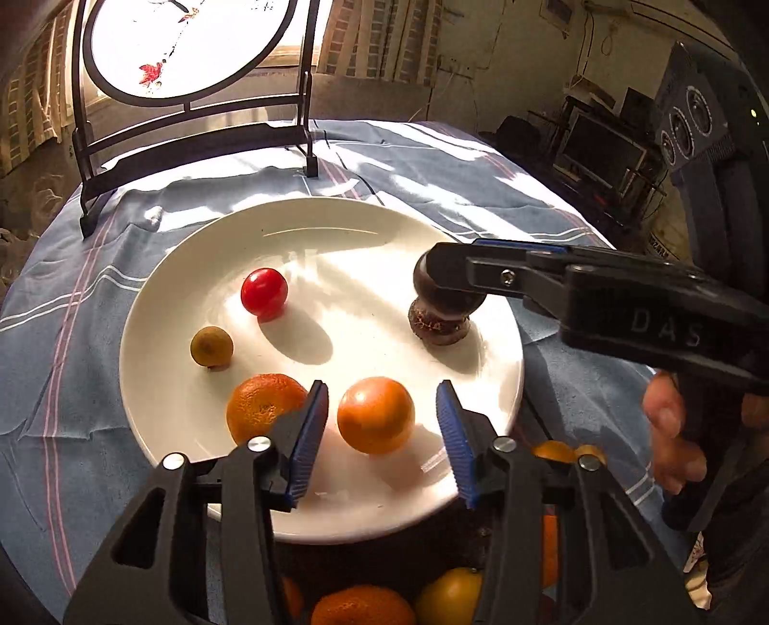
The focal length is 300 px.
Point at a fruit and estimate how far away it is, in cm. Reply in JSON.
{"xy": [375, 413], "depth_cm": 12.2}
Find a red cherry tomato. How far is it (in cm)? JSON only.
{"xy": [265, 289], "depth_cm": 17.7}
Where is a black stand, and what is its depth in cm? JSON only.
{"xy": [167, 153], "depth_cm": 28.9}
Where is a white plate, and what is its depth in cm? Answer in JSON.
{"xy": [345, 256], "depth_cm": 24.3}
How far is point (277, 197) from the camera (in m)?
0.320
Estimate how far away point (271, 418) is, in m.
0.116
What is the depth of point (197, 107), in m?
0.273
